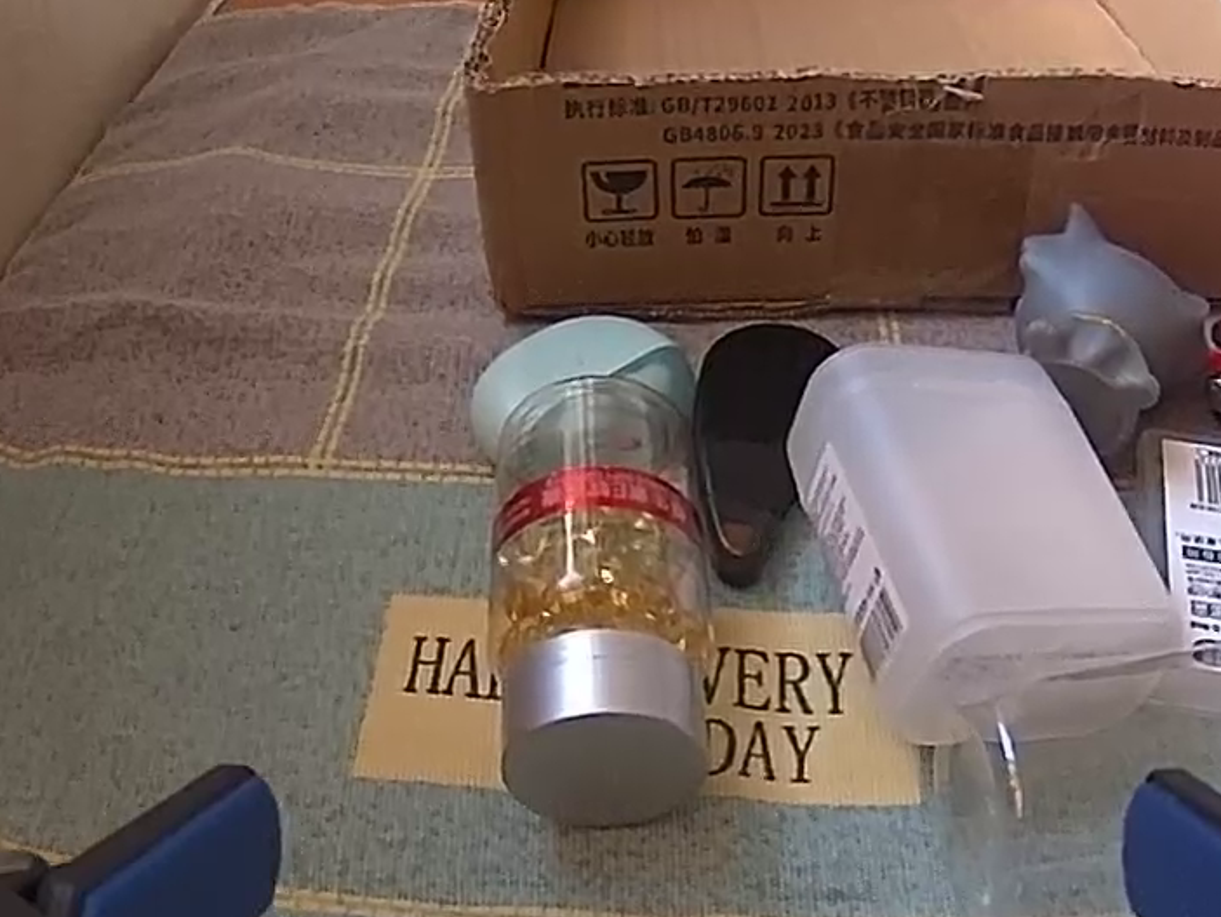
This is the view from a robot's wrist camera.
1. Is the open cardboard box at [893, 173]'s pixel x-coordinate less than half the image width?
No.
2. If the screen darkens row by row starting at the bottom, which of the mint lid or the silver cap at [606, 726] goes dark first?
The silver cap.
